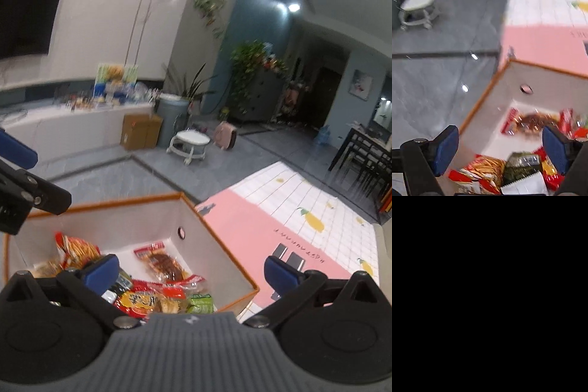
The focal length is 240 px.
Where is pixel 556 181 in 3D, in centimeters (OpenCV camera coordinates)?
(9.3, 12.0, 31.1)

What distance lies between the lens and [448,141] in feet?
0.39

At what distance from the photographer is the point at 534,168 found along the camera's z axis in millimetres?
331

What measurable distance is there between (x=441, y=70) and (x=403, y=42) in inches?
17.80

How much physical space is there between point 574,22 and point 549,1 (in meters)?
0.16

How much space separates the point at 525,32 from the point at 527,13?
11.3cm

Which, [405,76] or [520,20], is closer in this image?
[520,20]

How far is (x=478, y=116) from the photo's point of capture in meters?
0.35

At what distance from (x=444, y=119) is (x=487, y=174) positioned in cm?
69.8

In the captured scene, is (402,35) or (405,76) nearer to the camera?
(405,76)

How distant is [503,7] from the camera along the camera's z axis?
1.56 metres

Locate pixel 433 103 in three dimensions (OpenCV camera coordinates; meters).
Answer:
(-0.254, 0.026, 1.037)

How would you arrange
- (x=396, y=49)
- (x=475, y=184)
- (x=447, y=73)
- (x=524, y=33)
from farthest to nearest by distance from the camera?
(x=396, y=49), (x=447, y=73), (x=524, y=33), (x=475, y=184)

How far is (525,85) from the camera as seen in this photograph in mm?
425

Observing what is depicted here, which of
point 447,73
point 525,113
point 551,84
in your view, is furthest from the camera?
point 447,73

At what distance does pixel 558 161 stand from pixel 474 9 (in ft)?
5.38

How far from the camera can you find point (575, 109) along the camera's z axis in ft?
1.33

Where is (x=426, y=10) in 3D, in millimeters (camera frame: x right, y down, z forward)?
(-434, -584, 1477)

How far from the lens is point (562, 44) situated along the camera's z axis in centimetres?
58.3

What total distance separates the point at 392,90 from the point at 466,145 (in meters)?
0.92

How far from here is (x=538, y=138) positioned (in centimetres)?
40.8

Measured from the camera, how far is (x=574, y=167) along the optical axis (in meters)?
0.08

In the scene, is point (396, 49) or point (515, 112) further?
point (396, 49)
